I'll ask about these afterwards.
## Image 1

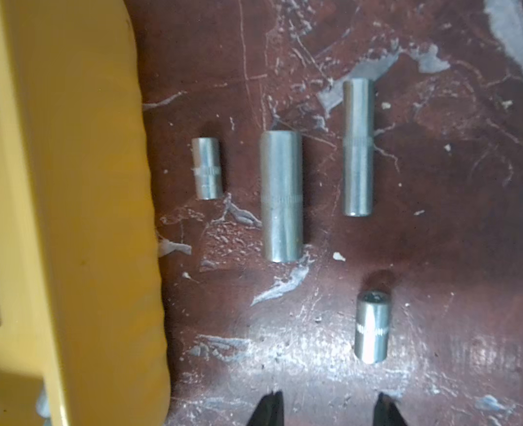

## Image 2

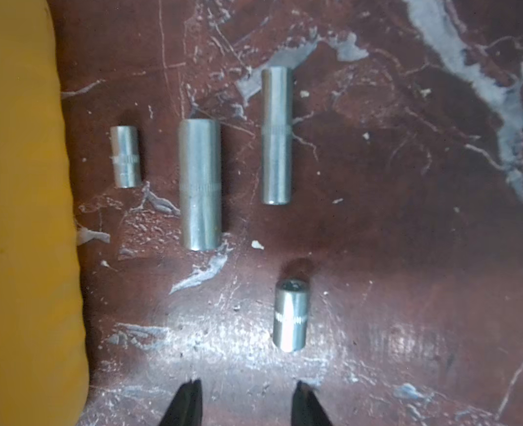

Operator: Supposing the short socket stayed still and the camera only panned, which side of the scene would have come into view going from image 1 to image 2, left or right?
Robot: right
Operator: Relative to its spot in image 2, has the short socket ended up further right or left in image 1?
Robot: right
